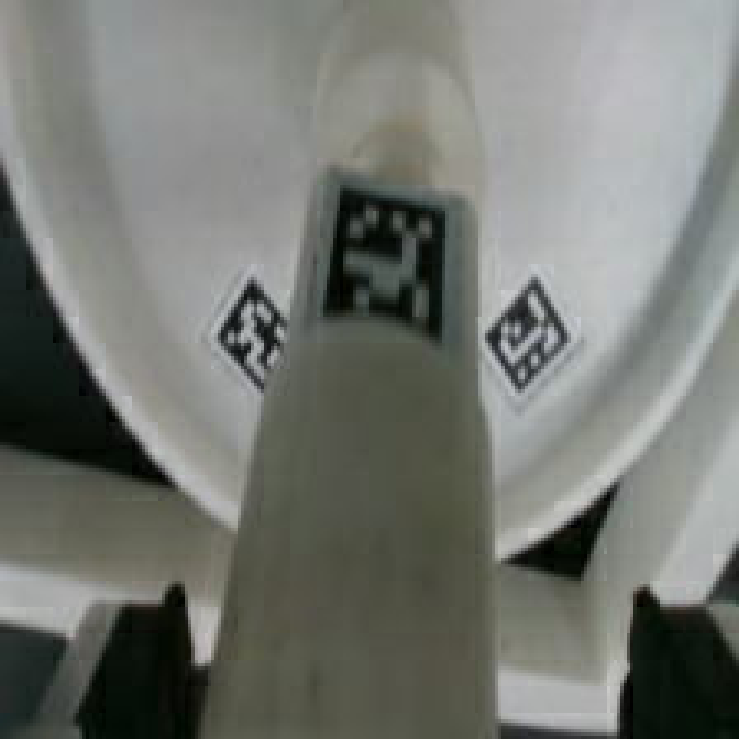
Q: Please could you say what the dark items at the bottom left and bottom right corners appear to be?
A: Gripper fingers
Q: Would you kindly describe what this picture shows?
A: A close view of a pale, rounded bar extending over a large whitish round piece, with square coded markers on them and dark gripper parts at the lower edges.
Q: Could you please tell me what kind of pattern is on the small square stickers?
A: Black and white blocky squares
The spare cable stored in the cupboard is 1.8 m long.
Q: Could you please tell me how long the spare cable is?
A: The spare cable is 1.8 m long.
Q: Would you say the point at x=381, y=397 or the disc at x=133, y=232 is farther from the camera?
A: It's the disc.
